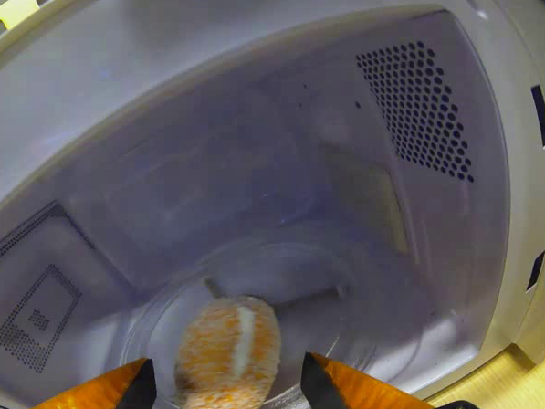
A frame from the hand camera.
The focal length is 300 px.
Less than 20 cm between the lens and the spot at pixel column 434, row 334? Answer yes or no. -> yes
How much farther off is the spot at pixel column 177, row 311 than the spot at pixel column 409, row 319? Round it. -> About 8 cm.
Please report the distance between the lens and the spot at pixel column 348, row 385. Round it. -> Somewhere near 10 cm.
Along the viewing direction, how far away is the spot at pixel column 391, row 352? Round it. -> Approximately 13 cm.
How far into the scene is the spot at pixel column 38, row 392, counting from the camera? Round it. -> 10 cm, roughly.
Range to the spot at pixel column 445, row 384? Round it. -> Maybe 11 cm.
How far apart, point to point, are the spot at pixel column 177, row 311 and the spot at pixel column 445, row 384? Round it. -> About 22 cm apart.
